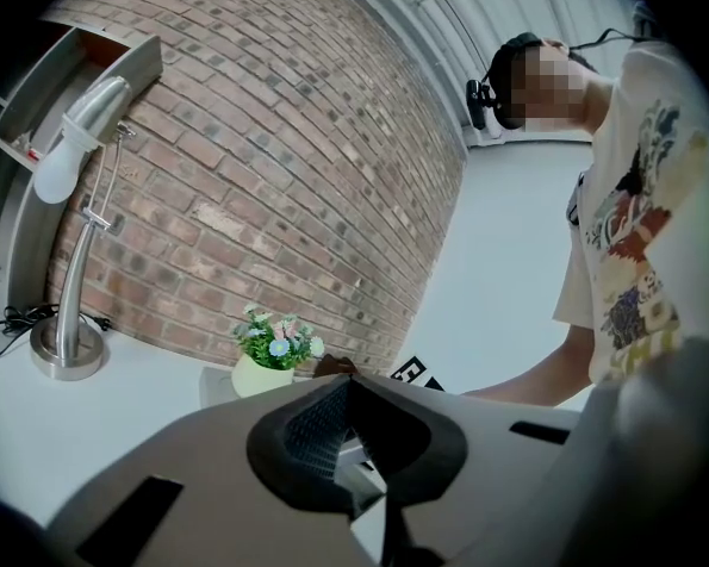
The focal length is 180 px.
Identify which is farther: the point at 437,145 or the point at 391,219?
the point at 437,145

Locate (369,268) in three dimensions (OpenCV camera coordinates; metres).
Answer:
(0.060, -0.058, 0.698)

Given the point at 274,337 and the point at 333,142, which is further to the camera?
the point at 333,142

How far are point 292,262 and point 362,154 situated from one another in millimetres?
458

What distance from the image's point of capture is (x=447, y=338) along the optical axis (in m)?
0.88

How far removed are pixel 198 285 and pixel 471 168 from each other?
5.913 ft

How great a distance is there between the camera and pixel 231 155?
325 millimetres

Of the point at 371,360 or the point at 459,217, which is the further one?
the point at 459,217

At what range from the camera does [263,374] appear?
294 millimetres

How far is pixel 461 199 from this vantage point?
3.706 ft

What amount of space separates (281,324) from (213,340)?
24.4 centimetres

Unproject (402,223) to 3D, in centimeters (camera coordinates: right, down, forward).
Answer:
(21.4, -27.0, 77.6)

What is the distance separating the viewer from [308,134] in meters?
0.43

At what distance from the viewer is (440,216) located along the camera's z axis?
1.00 metres

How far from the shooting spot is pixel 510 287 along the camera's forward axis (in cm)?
77.2

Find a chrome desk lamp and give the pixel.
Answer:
(67, 344)

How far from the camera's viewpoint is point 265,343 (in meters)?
0.30

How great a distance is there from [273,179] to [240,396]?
1.653ft
